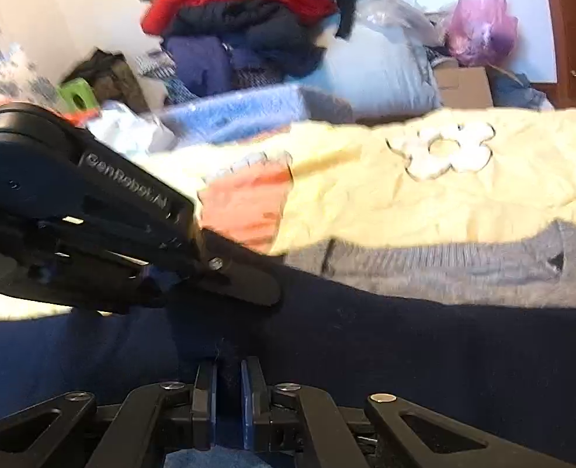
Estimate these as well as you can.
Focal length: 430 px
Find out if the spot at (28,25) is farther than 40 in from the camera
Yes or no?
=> yes
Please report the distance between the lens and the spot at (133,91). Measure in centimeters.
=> 225.2 cm
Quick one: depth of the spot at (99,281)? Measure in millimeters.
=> 214 mm
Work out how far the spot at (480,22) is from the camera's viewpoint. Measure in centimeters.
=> 142.0 cm
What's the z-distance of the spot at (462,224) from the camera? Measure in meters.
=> 0.290 m
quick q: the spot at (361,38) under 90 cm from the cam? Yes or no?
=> no
